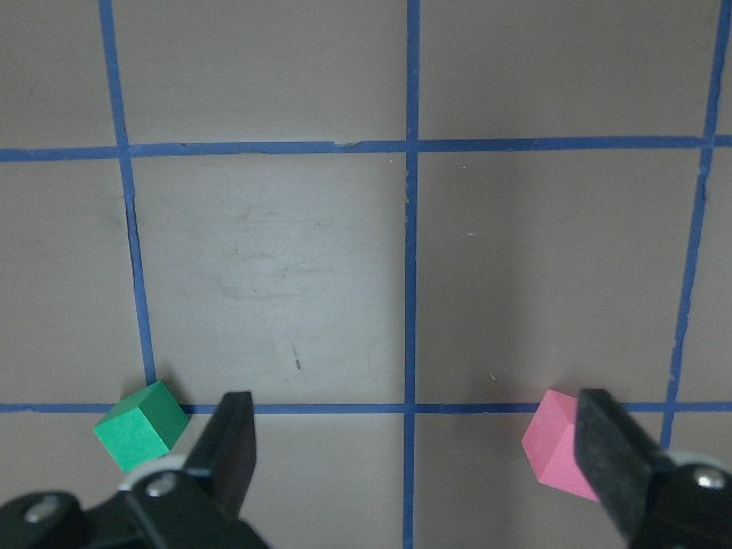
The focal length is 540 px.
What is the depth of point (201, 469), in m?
0.11
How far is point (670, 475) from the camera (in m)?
0.10
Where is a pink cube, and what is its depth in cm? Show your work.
Position in the image: (547, 440)
Opposite edges: (544, 397), (564, 490)
Span in the image = √((564 - 544)² + (490 - 397)²) = 95 px
Actual span ≈ 8.0 cm
Distance = focal length × actual span / span in the image = 540 × 8.0 / 95 = 45.5 cm
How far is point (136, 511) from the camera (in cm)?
9.2
